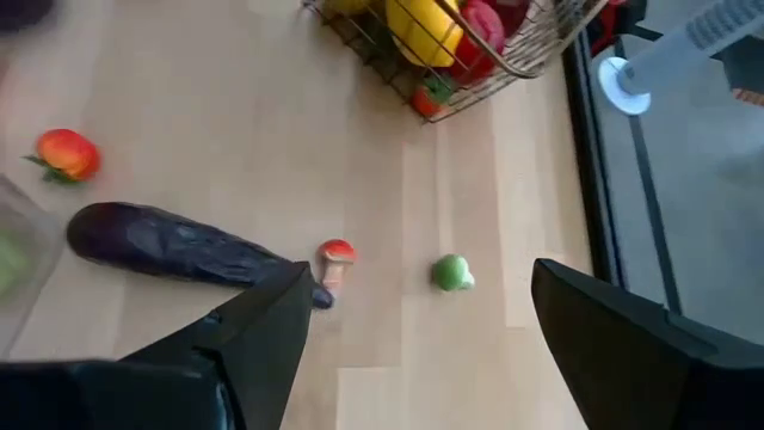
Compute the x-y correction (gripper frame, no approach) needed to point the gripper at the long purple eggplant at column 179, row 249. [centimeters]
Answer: Move the gripper 13.0cm to the left and 4.5cm down.
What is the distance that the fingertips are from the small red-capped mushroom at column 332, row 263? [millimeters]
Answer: I estimate 180mm.
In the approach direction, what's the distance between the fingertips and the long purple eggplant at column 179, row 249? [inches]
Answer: 4.4in in the pointing direction.
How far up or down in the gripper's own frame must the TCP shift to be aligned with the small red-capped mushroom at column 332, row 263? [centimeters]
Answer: The gripper should go 7.7cm down.
